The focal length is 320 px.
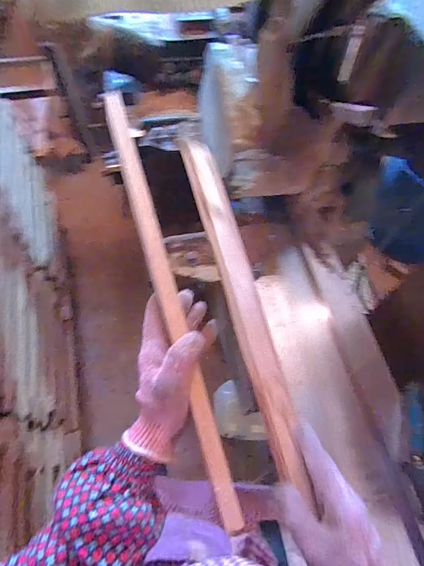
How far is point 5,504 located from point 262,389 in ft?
1.99

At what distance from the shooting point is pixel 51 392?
99.3 cm

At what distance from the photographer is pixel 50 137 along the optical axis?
5.849 feet

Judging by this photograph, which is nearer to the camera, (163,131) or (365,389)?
(365,389)

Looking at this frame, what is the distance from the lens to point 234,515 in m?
0.30

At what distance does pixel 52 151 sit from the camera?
1812 millimetres

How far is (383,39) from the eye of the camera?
544 mm

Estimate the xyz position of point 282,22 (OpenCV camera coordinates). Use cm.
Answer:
(11.1, -41.1, 51.0)

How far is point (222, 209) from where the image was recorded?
1.398 feet

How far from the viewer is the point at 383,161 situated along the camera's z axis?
95.5 centimetres

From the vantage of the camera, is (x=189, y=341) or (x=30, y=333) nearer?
(x=189, y=341)

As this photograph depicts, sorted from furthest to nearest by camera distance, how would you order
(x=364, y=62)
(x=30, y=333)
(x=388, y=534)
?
1. (x=30, y=333)
2. (x=364, y=62)
3. (x=388, y=534)

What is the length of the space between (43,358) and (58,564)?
82.8 cm

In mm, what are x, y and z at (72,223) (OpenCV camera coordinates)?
(-838, -357, 1950)

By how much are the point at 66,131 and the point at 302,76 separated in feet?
5.30

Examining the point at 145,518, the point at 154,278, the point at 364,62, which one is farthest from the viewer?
the point at 364,62

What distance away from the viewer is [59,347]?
111.5 cm

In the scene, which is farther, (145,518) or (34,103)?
(34,103)

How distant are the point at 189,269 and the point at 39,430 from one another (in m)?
0.60

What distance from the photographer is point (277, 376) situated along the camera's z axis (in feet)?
1.26

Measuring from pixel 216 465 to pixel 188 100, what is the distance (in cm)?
95.3

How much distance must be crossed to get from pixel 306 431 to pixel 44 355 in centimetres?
90.9

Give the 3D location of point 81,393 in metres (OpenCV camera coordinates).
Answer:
(-0.474, 0.400, 1.173)
